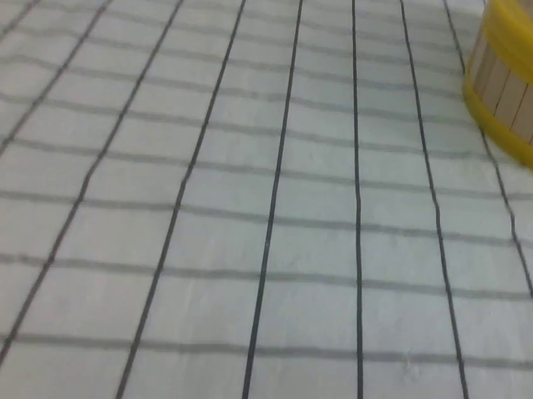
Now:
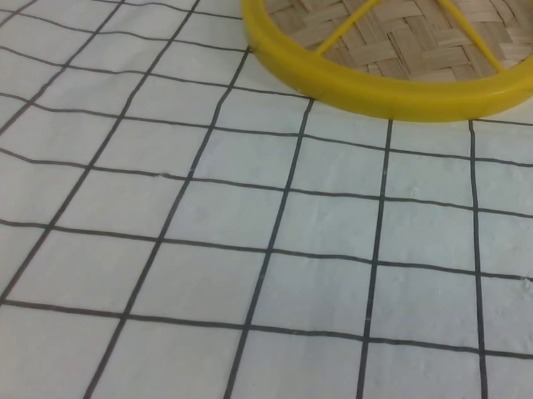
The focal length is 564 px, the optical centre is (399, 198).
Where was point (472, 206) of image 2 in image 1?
[355, 279]
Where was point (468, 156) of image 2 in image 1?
[353, 224]
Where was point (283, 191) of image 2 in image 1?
[154, 272]
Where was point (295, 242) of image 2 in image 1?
[165, 331]
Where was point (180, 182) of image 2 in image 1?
[37, 269]
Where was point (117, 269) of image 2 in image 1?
out of view
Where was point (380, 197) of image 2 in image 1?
[261, 273]
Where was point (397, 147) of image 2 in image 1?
[282, 215]
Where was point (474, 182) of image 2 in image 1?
[359, 252]
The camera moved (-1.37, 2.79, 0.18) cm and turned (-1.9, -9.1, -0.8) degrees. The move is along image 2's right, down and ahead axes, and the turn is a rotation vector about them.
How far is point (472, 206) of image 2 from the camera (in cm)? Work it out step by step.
Match in image 1: (355, 279)
Lens distortion: small
Corrected for the turn = (355, 279) rotated by (1.9, 9.1, 0.8) degrees = (444, 260)
Shift in y = 260 - 206 = 54 px
Pixels from centre = 260 - 198 = 62 px
Depth = (focal length * move down - pixels from centre * move ahead) / shift = (564 * 2.79 - 62 * 0.18) / 54 = (1573.56 - 11.16) / 54 = 1562.4 / 54 = 28.9 cm
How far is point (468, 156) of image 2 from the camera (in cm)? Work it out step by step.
Match in image 1: (353, 224)
Lens distortion: small
Corrected for the turn = (353, 224) rotated by (1.9, 9.1, 0.8) degrees = (443, 205)
Shift in y = 205 - 156 = 49 px
Pixels from centre = 205 - 198 = 7 px
Depth = (focal length * move down - pixels from centre * move ahead) / shift = (564 * 2.79 - 7 * 0.18) / 49 = (1573.56 - 1.26) / 49 = 1572.3 / 49 = 32.1 cm
